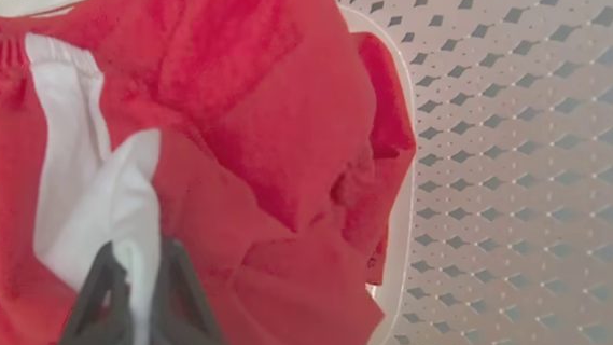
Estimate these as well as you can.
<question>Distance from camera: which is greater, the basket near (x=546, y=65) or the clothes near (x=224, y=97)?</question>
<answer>basket</answer>
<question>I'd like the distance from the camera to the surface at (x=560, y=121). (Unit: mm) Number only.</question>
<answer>221</answer>
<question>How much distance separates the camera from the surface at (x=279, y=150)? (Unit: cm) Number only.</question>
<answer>16.4</answer>
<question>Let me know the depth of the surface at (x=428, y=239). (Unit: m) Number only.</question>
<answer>0.269</answer>
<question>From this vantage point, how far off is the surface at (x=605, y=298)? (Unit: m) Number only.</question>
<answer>0.196</answer>
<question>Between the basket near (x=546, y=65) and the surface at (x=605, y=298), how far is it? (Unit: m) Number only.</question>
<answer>0.085</answer>
